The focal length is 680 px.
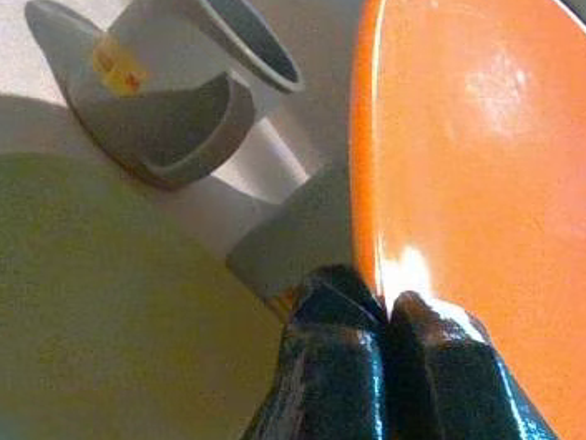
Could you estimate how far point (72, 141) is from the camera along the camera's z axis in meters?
0.279

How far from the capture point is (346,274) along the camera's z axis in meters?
0.098

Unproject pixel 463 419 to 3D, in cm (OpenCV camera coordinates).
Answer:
(1.7, 2.0, 6.6)

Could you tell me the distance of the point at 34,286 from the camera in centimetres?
18.7

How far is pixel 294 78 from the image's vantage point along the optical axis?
0.320m

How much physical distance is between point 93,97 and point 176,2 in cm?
5.4

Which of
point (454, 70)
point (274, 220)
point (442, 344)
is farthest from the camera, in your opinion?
point (274, 220)

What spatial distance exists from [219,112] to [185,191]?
0.054 metres

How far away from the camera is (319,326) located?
8.1 centimetres

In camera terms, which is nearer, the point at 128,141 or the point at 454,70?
the point at 454,70

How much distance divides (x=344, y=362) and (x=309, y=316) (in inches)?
0.54

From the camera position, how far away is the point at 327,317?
0.277 feet

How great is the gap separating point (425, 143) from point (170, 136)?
161mm

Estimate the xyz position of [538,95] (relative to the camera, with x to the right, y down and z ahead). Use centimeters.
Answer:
(7.5, -3.8, 20.8)

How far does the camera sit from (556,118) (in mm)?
214

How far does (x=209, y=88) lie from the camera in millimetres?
282

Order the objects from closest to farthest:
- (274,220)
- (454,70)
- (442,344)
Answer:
(442,344) < (454,70) < (274,220)

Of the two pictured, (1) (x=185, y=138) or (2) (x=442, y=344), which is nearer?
(2) (x=442, y=344)

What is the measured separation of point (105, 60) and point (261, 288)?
0.115 m

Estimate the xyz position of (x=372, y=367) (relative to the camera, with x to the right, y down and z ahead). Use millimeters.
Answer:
(9, 16, 73)

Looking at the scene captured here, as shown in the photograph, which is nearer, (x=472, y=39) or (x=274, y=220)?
(x=472, y=39)

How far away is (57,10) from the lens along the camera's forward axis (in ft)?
1.141
